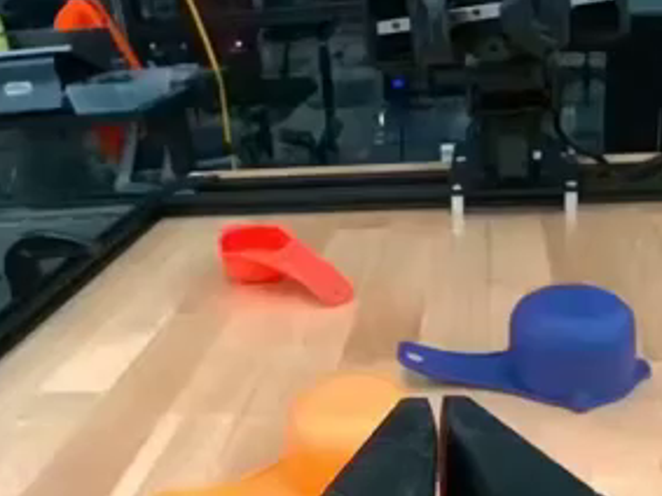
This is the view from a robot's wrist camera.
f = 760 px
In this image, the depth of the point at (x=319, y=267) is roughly 59 cm.
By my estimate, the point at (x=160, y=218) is 81 cm from the camera.
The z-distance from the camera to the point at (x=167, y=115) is 246 cm.
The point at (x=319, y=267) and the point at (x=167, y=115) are 199 cm apart.
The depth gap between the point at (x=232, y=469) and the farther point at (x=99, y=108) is 181 cm.
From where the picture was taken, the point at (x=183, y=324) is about 56 cm away.
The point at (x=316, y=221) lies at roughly 75 cm from the camera.
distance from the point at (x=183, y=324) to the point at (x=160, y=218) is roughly 27 cm
